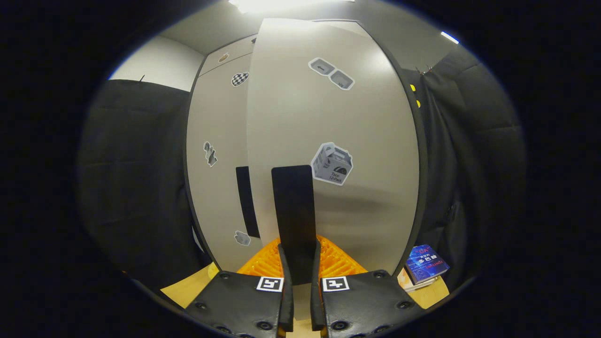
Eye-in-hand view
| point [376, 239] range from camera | 13.8 centimetres. |
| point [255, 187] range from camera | 14.2 centimetres. |
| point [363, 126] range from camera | 13.7 centimetres. |
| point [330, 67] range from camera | 13.4 centimetres. |
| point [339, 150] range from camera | 14.1 centimetres. |
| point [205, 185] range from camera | 18.6 centimetres. |
